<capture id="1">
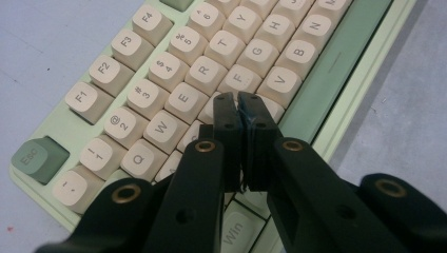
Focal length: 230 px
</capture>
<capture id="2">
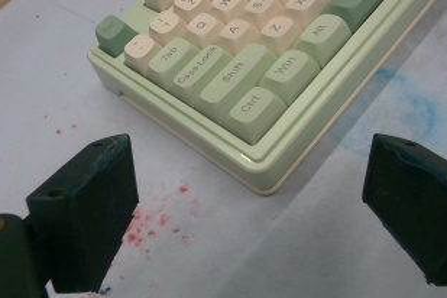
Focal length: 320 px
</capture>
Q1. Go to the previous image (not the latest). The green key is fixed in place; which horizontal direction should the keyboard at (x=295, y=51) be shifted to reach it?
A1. left

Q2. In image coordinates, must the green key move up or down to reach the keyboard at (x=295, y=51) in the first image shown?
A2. up

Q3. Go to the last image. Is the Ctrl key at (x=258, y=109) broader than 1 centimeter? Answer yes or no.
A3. yes

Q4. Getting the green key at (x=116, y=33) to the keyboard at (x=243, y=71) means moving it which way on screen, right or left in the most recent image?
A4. right

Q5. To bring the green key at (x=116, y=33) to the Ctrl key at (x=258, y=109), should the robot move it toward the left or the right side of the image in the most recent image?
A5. right

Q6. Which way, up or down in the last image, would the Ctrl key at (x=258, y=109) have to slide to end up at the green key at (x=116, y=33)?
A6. up

